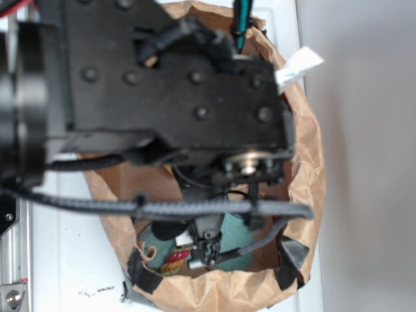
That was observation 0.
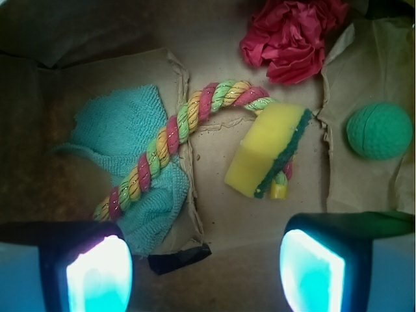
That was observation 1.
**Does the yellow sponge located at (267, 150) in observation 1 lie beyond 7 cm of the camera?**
yes

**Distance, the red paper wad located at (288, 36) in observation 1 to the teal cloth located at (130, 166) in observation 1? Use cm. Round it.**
13 cm

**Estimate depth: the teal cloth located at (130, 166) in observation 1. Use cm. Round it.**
16 cm

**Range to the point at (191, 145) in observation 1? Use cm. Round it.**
17 cm

